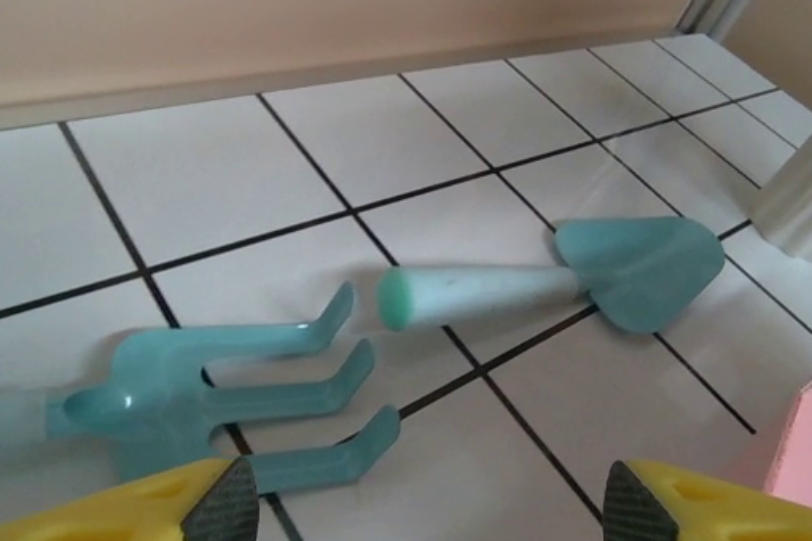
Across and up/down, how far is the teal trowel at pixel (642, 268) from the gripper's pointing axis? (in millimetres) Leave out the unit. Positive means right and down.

(112, 77)

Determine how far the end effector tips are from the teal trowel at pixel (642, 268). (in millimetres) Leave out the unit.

261

